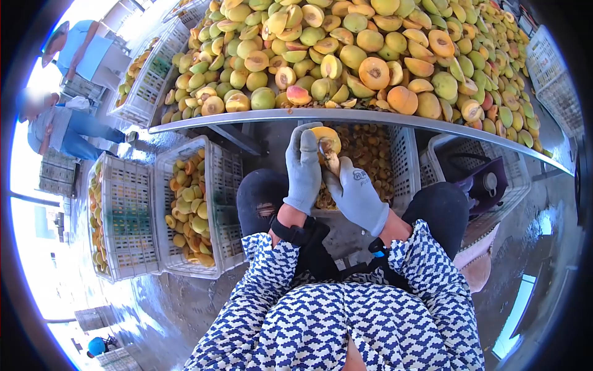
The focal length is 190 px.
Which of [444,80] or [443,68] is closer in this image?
[444,80]

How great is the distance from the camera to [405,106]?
0.310 meters

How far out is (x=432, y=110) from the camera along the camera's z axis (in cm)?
30.2

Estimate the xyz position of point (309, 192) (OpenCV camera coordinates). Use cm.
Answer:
(1.4, 1.4, 28.6)

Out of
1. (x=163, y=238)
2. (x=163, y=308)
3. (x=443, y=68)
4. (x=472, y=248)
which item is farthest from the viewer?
(x=163, y=308)

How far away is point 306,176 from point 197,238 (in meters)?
0.629

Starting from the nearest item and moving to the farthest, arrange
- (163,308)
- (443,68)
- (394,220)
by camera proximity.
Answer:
(394,220)
(443,68)
(163,308)

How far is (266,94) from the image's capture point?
1.304ft

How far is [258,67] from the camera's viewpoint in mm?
410

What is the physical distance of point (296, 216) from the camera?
293 mm

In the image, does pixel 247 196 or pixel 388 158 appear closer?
pixel 247 196

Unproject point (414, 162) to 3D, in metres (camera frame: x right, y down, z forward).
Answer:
(0.317, -0.057, 0.458)

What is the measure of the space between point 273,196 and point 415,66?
0.399 meters

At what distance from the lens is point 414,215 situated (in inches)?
12.20

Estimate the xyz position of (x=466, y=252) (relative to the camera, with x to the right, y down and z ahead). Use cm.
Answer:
(50.7, 21.4, 38.5)

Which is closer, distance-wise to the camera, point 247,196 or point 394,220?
point 394,220

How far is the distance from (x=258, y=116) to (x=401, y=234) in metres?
0.360

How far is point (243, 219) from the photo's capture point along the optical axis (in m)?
0.369

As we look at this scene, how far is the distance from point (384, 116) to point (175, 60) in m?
0.760

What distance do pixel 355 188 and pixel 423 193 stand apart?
18.5 centimetres

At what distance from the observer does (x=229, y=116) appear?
1.318 feet

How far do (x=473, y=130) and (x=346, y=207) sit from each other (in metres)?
0.374

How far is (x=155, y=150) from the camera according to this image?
1016 mm
